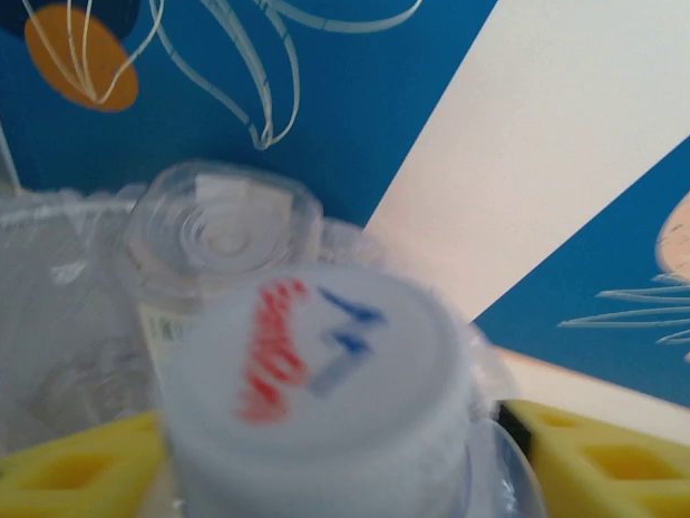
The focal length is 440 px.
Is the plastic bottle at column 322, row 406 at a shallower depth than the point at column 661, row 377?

yes

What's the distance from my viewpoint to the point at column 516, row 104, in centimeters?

approx. 22.3cm

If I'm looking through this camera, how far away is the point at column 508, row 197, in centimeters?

approx. 26.8cm

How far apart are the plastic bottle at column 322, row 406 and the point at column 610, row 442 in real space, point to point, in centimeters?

approx. 4.7cm

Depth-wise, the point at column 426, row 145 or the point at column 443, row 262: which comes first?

the point at column 426, row 145

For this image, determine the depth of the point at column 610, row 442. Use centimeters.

approx. 7.0cm

